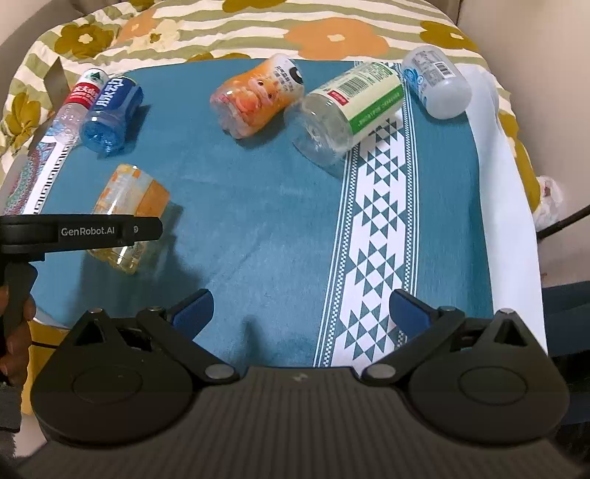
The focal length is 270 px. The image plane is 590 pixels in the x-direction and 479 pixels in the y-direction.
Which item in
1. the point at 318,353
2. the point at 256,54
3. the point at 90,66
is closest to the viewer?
the point at 318,353

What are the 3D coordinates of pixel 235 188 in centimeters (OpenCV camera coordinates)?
(-5.8, -3.4, 24.4)

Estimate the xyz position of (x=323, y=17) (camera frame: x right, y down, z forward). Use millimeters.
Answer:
(79, -658, 684)

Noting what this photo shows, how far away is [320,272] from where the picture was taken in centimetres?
20.9

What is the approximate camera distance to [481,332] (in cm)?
7.4

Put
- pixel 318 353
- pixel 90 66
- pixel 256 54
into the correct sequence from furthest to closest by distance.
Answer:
pixel 90 66 → pixel 256 54 → pixel 318 353

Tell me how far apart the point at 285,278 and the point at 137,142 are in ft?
0.796

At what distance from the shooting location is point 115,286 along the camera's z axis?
21.2cm

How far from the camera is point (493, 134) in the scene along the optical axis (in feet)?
0.652

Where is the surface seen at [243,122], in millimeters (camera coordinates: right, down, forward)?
(-49, -92, 230)

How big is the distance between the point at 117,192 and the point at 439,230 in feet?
0.871

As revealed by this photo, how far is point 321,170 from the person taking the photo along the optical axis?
0.246 meters

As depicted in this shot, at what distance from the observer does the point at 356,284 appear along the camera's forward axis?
20.4cm

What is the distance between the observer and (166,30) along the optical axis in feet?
2.541

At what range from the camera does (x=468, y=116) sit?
262 millimetres

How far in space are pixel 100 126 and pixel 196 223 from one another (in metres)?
0.170

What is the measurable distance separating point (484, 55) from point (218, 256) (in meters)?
1.183

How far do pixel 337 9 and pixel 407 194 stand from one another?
0.852 m

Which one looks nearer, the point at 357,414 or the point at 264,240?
the point at 357,414

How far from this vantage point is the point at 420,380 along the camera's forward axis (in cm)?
5.0

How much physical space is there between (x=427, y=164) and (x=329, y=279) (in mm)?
148

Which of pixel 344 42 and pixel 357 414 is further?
pixel 344 42

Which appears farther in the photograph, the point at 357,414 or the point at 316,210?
the point at 316,210
